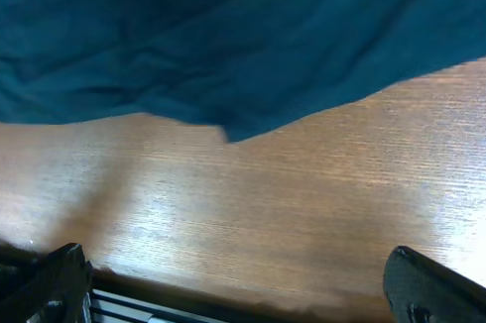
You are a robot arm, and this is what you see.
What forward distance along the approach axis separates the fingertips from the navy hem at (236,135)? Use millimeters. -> 185mm.
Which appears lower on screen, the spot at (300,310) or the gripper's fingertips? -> The spot at (300,310).
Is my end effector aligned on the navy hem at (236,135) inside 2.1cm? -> Nope.
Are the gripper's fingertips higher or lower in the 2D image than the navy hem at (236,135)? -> Lower.
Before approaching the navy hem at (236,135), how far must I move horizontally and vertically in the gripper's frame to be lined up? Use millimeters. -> Left by 1mm, down by 38mm.
